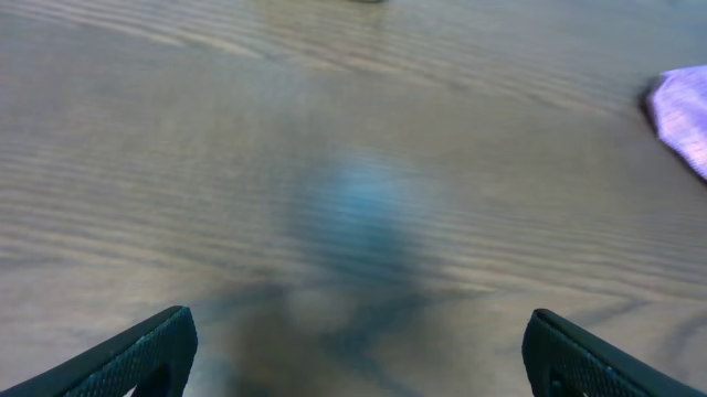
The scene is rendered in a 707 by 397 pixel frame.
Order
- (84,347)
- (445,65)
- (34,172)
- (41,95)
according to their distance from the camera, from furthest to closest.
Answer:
(445,65)
(41,95)
(34,172)
(84,347)

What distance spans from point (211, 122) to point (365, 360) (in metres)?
0.185

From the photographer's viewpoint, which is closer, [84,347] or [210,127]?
[84,347]

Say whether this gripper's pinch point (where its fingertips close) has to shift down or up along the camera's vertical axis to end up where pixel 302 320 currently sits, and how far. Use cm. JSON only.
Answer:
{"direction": "down", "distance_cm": 3.3}

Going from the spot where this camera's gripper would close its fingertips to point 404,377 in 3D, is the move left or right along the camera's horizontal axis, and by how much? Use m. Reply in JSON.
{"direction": "right", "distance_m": 0.027}

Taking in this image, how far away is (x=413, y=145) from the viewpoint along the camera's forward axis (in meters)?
0.275

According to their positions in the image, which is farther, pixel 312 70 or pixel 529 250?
pixel 312 70

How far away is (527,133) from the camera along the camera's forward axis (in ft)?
1.004

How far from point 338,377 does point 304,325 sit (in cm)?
3.2

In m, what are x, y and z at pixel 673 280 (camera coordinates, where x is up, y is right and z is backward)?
(-0.059, 0.230, -0.258)

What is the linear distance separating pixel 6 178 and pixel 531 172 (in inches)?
13.80

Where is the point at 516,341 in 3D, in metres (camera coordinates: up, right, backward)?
(-0.085, 0.096, -0.214)

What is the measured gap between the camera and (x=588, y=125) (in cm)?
32.7

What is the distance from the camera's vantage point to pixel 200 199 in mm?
221

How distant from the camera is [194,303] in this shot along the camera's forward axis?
19.1cm

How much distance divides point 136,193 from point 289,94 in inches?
5.07

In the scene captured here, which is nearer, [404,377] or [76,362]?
[76,362]

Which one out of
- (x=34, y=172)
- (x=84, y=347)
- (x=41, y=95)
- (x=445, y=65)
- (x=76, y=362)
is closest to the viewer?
(x=76, y=362)

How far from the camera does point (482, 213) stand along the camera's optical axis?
0.837 ft

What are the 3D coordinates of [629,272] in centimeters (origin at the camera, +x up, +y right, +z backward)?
(-5.3, 19.5, -25.4)

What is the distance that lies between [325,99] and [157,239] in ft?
0.510

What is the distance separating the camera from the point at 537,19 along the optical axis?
405 millimetres

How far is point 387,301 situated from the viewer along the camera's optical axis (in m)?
0.211

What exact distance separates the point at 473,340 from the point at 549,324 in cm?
13.8

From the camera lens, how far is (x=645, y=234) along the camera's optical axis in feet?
0.903

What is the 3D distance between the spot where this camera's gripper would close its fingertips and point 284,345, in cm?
11.0

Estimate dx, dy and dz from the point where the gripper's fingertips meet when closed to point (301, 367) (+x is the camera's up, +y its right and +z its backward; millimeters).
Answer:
(-54, -28, -90)
